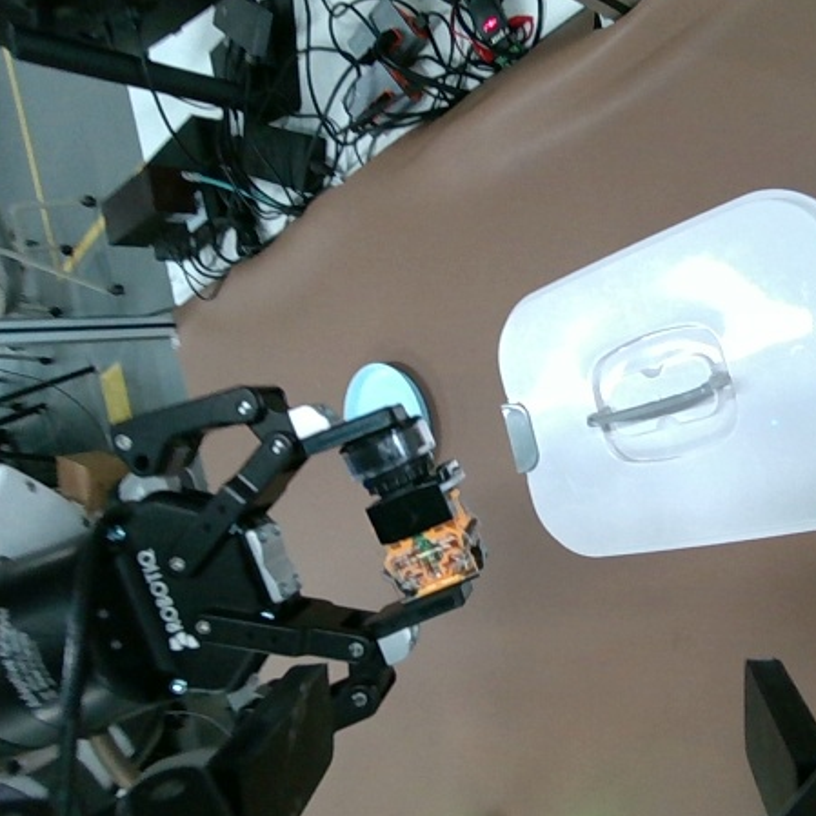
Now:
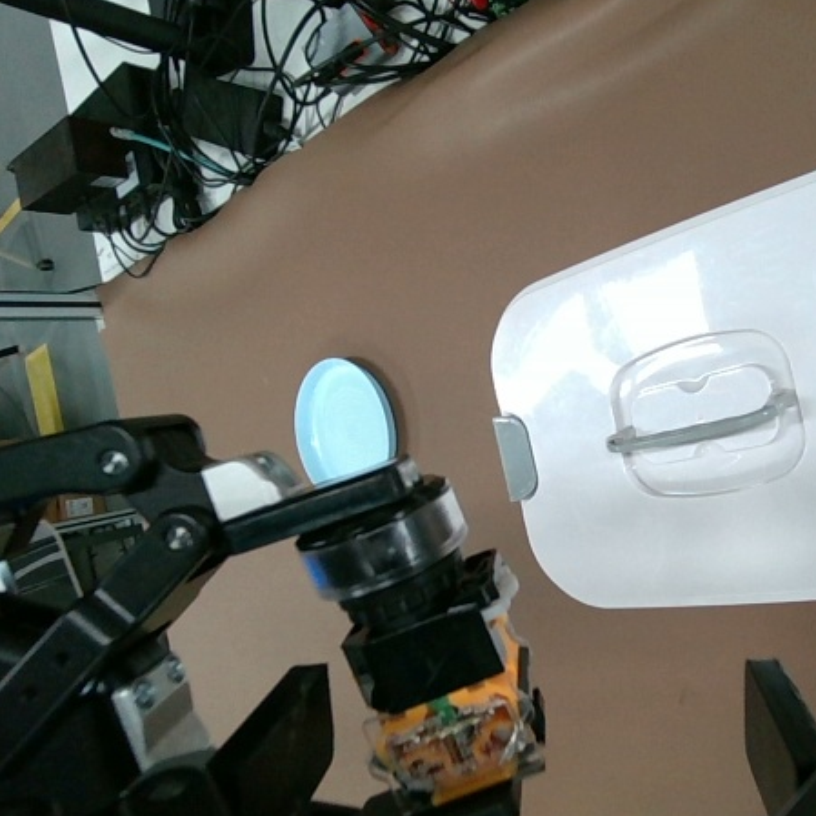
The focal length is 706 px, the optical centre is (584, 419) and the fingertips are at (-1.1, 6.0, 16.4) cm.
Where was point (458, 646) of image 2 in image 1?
[428, 504]
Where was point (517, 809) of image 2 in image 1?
[463, 598]
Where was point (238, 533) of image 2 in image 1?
[309, 445]
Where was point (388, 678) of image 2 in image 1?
[390, 524]
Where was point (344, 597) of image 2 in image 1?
[365, 477]
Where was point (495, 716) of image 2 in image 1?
[450, 546]
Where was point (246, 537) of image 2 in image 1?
[313, 446]
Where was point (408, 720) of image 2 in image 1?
[401, 547]
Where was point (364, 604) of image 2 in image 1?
[375, 482]
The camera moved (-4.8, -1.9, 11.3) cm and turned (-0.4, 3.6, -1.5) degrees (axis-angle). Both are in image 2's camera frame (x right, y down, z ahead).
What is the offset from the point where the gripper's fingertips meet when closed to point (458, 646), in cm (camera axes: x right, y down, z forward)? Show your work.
Same point in image 1: (428, 504)
Lens distortion: small
With the camera's turn undone = (428, 504) rotated by (0.4, -3.6, 1.5) degrees = (379, 496)
Shift in y = 496 - 646 = -150 px
Pixels from centre = 496 - 419 = 77 px
Depth = (focal length × move down - pixels from centre × move ahead) / shift = (706 × (-1.9) - 77 × 11.3) / (-150) = (-1341.4 - 870.1) / (-150) = -2211.5 / (-150) = 14.7 cm
Right of the camera = (x - centre x) × depth / focal length = (458 - 584) × 14.7 / 706 = -2.6 cm
Down from the camera = (y - centre y) × depth / focal length = (646 - 419) × 14.7 / 706 = 4.7 cm
From the fingertips = (right, down, depth) - fingertips = (-2.6, 4.7, 14.7) - (-1.1, 6.0, 16.4) = (-1.5, -1.3, -1.7) cm
Is that point where the fingertips would close? maybe
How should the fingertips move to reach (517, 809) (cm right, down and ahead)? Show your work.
Same point in image 1: (463, 598)
Lens distortion: small
With the camera's turn undone = (463, 598) rotated by (0.4, -3.6, 1.5) degrees = (412, 591)
Shift in y = 591 - 809 = -218 px
Pixels from centre = 591 - 419 = 172 px
Depth = (focal length × move down - pixels from centre × move ahead) / shift = (706 × (-1.9) - 172 × 11.3) / (-218) = (-1341.4 - 1943.6) / (-218) = -3285 / (-218) = 15.1 cm
Right of the camera = (x - centre x) × depth / focal length = (517 - 584) × 15.1 / 706 = -1.4 cm
Down from the camera = (y - centre y) × depth / focal length = (809 - 419) × 15.1 / 706 = 8.3 cm
From the fingertips = (right, down, depth) - fingertips = (-1.4, 8.3, 15.1) - (-1.1, 6.0, 16.4) = (-0.3, 2.3, -1.3) cm
Is that point where the fingertips would close? no
